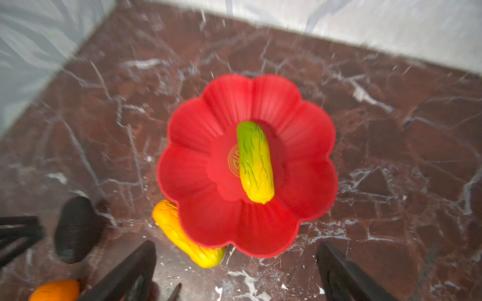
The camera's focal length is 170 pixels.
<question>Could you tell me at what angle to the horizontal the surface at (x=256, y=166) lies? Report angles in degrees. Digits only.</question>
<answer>3</answer>
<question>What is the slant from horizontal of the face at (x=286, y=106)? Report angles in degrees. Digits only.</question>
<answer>49</answer>
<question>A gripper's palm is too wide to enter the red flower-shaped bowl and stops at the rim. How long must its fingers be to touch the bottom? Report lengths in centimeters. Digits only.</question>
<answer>4.9</answer>
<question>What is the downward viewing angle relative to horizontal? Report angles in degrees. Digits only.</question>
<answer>70</answer>
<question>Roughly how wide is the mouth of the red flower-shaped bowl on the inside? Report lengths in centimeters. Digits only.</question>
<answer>23.3</answer>
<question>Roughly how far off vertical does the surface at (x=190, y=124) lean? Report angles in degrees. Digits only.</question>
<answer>49</answer>
